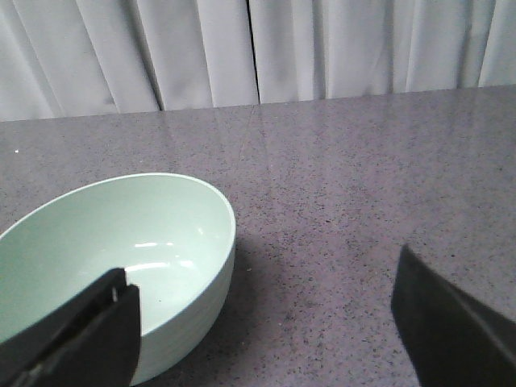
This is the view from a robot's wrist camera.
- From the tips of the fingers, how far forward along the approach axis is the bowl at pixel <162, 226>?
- 10.2 inches.
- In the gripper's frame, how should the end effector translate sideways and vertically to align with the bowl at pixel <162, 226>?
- Left 3.9 inches, down 4.3 inches.
